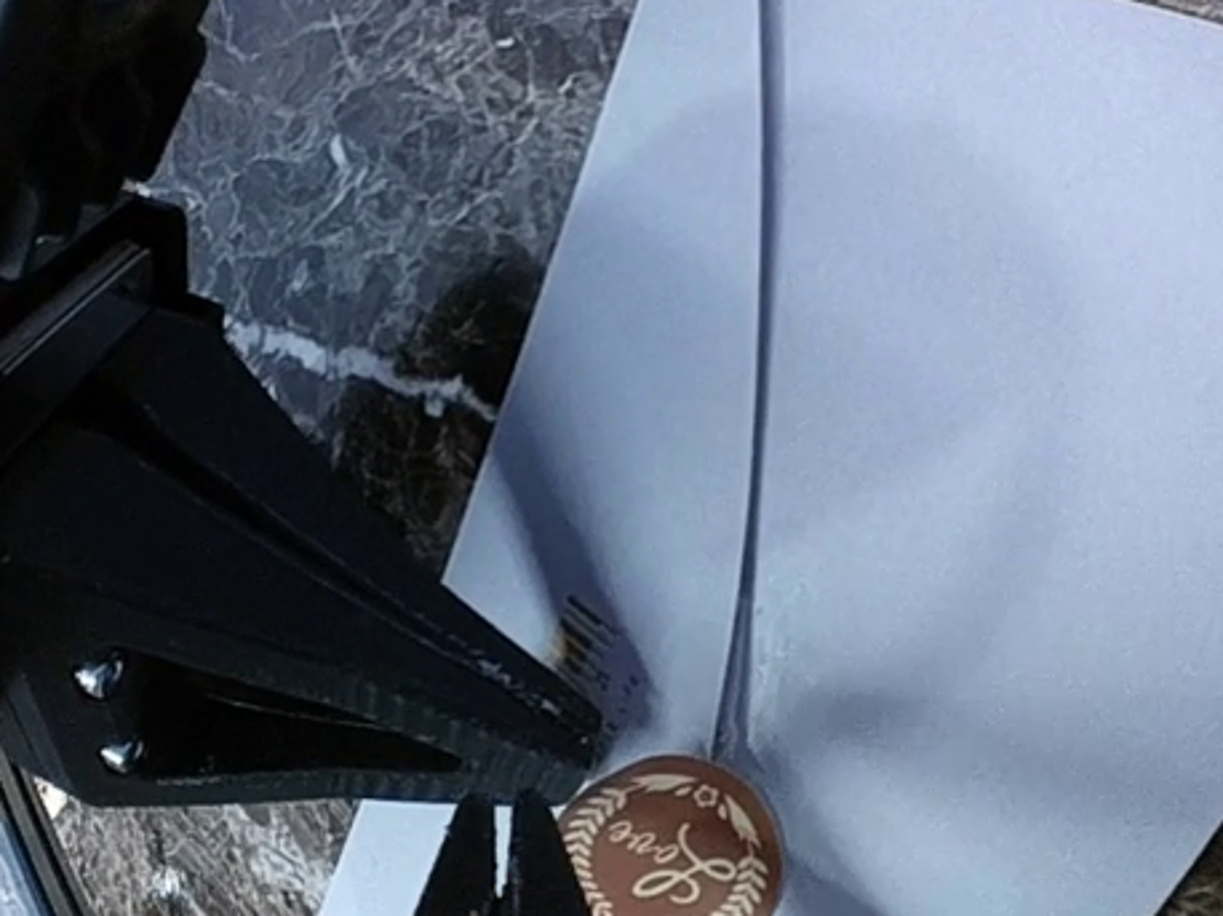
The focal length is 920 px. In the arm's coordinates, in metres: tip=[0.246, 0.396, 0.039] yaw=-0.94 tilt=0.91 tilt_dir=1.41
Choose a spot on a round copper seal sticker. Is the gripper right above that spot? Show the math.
Round copper seal sticker: pixel (674, 847)
Going straight down, the gripper lands at: (583, 795)
Error right in the image ≈ 0.012 m
Error up in the image ≈ -0.005 m
Image right, in the arm's axes = (cos(yaw), sin(yaw)) = (cos(-0.94), sin(-0.94)) = (0.590, -0.808)
Image up, in the arm's axes = (-sin(yaw), cos(yaw)) = (0.808, 0.590)
Move = error right × image right + error up × image up = 0.012 × (0.590, -0.808) + (-0.005) × (0.808, 0.590) = (0.003, -0.013) m
Goal = tip + move = (0.246, 0.396) + (0.003, -0.013) = (0.249, 0.383) m
Length of the move = √(0.003² + (-0.013)²) = 0.013 m
Lined up (within 0.02 m)? 0.013 < 0.02, so yes
